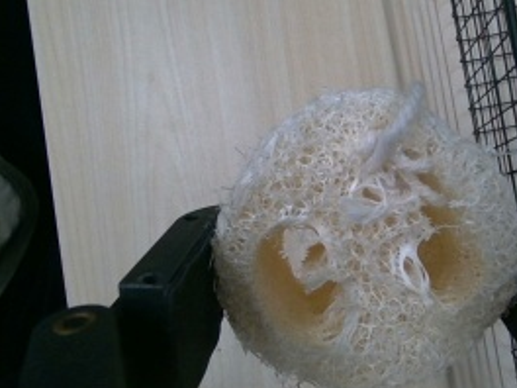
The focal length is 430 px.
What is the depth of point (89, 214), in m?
0.247
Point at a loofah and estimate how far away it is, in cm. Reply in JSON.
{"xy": [369, 243], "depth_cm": 7.3}
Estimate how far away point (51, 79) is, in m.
0.251
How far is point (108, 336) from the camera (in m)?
0.061
